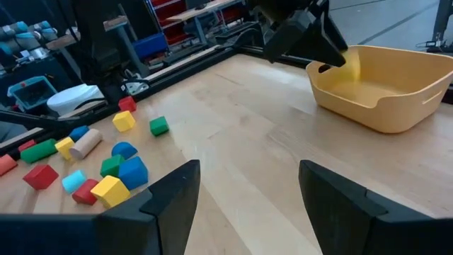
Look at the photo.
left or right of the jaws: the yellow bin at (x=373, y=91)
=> Right.
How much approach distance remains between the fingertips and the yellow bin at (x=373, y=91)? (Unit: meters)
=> Around 0.242 meters.
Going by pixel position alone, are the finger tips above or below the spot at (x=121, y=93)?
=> Below.
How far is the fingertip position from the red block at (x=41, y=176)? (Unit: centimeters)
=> Around 42.8 centimeters.
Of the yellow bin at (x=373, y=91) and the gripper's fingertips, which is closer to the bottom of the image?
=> The gripper's fingertips.
